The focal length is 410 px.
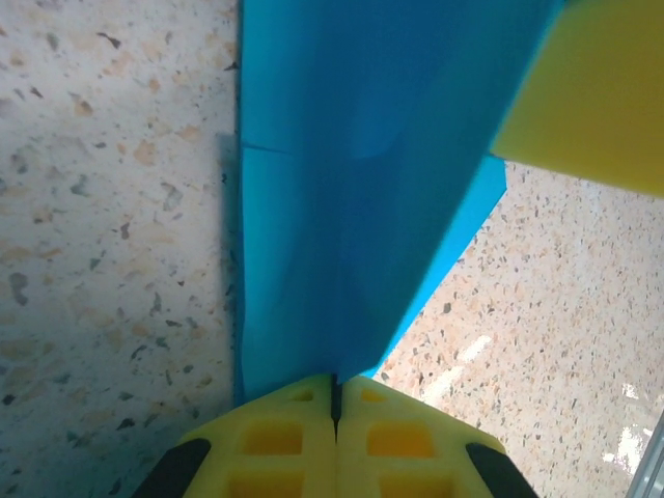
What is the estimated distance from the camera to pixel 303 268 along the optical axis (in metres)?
0.092

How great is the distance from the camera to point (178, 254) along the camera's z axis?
0.076 metres

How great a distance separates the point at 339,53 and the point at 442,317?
0.081 meters

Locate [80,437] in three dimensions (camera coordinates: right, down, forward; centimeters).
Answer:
(-4.2, 3.2, 6.7)

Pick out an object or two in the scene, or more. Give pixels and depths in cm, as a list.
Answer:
- teal-blue paper (353, 208): 9.4 cm

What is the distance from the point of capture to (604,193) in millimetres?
196

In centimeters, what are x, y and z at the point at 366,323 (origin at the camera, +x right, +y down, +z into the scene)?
(0.8, 1.8, 9.5)

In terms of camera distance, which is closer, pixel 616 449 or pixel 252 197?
pixel 252 197

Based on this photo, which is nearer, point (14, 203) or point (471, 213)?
point (14, 203)

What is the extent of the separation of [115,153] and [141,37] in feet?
0.069

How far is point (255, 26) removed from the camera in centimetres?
8.2

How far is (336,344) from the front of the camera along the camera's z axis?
96mm

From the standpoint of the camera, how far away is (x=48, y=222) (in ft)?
0.208

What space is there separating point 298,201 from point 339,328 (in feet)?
0.104

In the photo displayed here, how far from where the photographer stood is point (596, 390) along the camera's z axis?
201 mm

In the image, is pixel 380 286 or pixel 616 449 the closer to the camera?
pixel 380 286

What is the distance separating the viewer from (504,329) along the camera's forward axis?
0.146 metres

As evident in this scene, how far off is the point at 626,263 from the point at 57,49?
260mm
